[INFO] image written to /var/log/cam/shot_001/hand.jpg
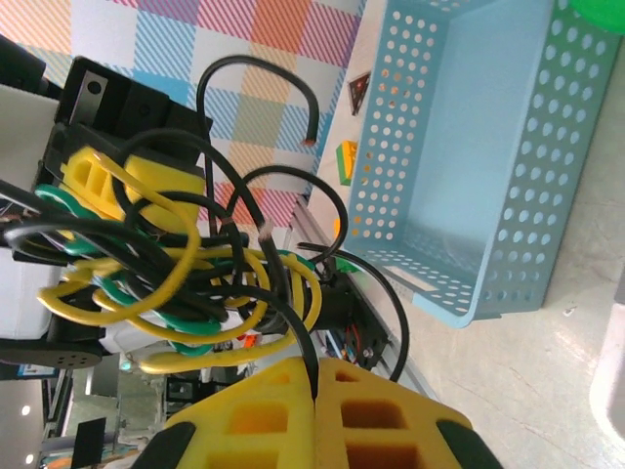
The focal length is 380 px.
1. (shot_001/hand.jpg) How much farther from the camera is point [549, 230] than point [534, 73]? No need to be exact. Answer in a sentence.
The depth of point [549, 230] exceeds that of point [534, 73] by 5 cm.
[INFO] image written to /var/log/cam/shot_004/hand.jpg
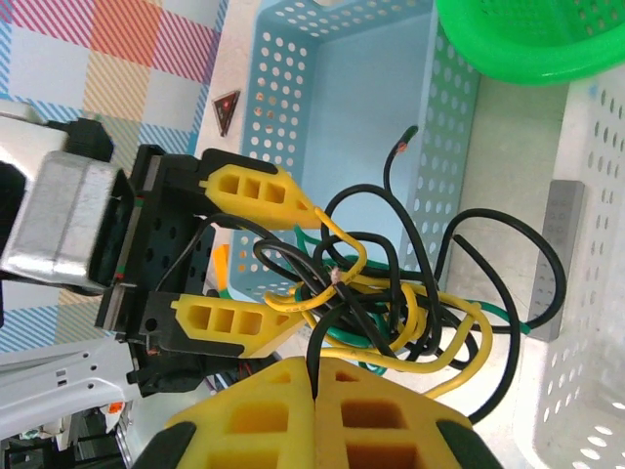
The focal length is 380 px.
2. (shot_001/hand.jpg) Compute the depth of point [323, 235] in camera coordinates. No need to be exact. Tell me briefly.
In camera coordinates, point [323, 235] has a depth of 69 cm.
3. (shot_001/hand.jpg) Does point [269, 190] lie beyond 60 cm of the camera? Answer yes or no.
yes
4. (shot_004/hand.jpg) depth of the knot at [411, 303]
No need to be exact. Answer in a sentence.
Relative to the camera, the knot at [411, 303] sits at a depth of 14 cm.
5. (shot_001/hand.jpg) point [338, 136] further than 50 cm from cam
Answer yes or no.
yes
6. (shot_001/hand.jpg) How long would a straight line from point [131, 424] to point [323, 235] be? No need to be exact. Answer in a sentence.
The actual distance between point [131, 424] and point [323, 235] is close to 332 cm.
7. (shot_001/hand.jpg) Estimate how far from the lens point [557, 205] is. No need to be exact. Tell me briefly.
The camera sees point [557, 205] at a depth of 28 cm.
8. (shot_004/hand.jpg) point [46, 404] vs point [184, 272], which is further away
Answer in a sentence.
In terms of distance to the camera, between point [46, 404] and point [184, 272] the larger belongs to point [46, 404].
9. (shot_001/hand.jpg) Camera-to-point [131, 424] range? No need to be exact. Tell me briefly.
The depth of point [131, 424] is 319 cm.
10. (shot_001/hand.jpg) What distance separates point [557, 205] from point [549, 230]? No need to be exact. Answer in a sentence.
The real-world distance between point [557, 205] and point [549, 230] is approximately 2 cm.
